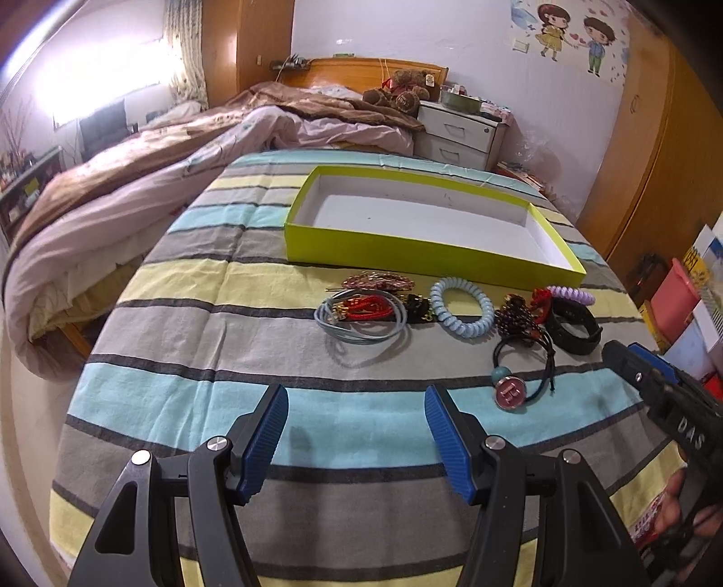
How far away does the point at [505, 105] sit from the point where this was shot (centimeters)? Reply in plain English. The range from the camera to the point at [505, 105] is 110.0 centimeters.
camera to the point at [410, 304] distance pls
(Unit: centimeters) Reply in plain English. The point at [410, 304] appears at a camera distance of 18.1 centimeters.
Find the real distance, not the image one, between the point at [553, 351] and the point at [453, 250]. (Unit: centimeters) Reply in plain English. The distance separating the point at [553, 351] and the point at [453, 250] is roughly 10.6 centimeters.
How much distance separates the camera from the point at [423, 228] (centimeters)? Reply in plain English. The camera is separated from the point at [423, 228] by 26.5 centimeters.
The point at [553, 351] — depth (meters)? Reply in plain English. In camera coordinates, the point at [553, 351] has a depth of 0.160 meters.
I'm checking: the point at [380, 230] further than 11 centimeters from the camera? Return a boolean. True
